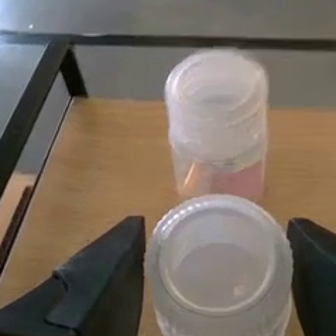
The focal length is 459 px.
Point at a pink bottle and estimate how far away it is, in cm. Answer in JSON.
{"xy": [216, 122], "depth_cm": 13.6}
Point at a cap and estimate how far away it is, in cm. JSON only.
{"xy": [168, 312], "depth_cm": 9.8}
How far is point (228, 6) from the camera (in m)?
1.982
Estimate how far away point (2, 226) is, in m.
0.335
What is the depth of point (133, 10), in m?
2.021
